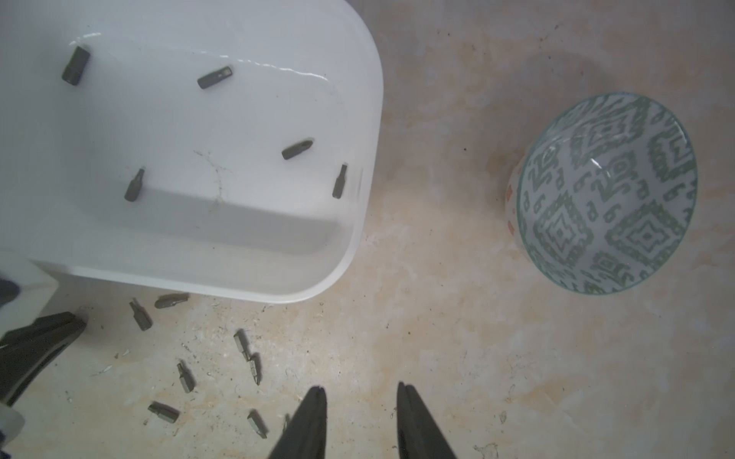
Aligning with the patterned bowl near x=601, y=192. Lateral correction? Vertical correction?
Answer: Right 18.5 cm, up 2.9 cm
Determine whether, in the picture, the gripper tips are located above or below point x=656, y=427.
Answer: Above
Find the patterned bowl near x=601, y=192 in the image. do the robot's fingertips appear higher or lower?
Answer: Lower
